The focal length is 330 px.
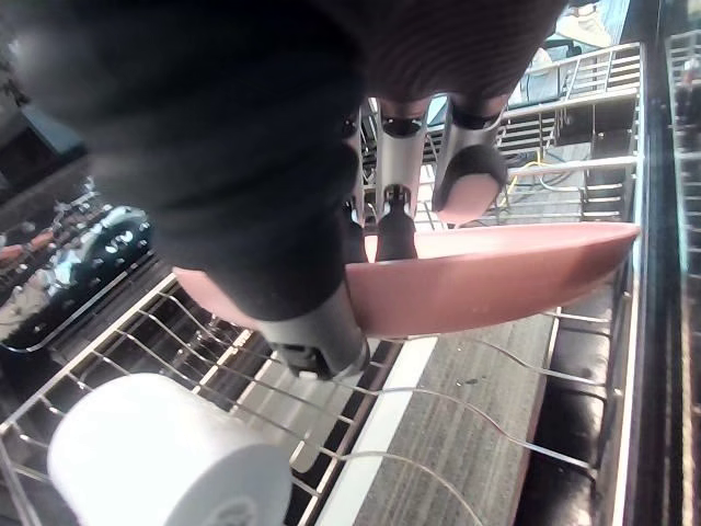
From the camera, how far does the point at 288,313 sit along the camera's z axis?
7.2 centimetres

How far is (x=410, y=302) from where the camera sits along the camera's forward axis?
0.080 m

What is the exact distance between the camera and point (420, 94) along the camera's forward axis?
0.249 ft

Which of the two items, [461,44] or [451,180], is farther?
[451,180]

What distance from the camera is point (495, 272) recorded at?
7.6cm

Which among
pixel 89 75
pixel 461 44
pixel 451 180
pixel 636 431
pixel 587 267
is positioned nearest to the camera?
pixel 89 75

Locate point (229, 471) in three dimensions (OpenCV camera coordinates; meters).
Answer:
(-0.050, 0.088, 0.149)

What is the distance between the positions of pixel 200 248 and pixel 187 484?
0.409 ft

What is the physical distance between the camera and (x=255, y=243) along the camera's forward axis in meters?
0.059

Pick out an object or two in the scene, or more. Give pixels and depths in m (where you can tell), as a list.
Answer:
- rack wires (460, 406)
- bowl (493, 286): 0.077 m

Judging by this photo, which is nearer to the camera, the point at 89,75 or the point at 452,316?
the point at 89,75

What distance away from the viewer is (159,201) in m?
0.054

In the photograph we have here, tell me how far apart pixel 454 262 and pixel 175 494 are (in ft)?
0.470

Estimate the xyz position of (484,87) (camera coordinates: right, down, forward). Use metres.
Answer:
(0.032, -0.042, 0.075)

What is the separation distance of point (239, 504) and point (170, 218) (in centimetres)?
15.6

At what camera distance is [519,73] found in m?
0.072

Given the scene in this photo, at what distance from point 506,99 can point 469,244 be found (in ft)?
0.430

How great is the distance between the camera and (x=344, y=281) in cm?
7.7
